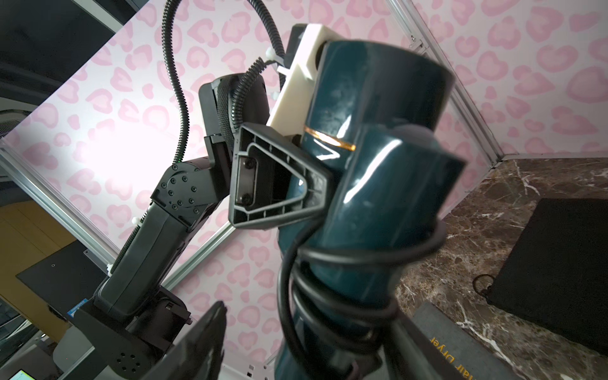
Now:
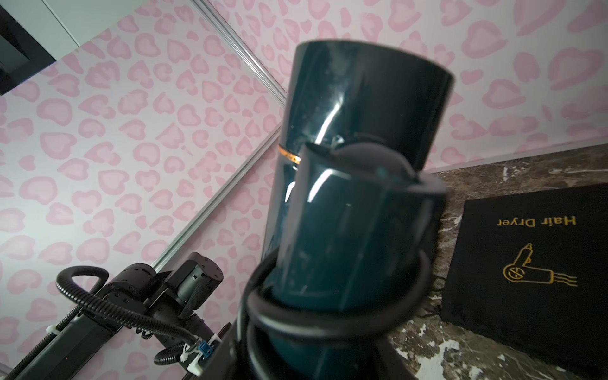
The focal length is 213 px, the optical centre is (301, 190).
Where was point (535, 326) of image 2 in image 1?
out of view
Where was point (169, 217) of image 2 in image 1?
hidden
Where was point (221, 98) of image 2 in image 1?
[329, 22]
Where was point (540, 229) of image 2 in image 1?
out of view
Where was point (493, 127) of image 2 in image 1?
out of view
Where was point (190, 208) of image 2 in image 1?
hidden
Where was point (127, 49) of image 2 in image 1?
out of view
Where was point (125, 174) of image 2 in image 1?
hidden
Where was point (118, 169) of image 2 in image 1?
hidden
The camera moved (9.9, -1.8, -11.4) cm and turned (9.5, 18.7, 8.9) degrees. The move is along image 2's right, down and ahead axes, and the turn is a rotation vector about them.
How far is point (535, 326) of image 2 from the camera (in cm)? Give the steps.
Same point in image 1: out of view, so can't triangulate
Depth by eye: about 27.1 cm
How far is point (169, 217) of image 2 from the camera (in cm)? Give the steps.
Same point in image 1: hidden, so can't triangulate
Depth by eye: about 66.8 cm
